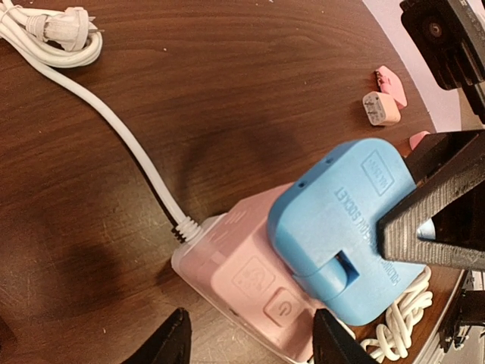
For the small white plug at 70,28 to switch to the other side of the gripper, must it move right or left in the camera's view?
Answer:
Right.
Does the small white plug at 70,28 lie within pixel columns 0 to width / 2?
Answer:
Yes.
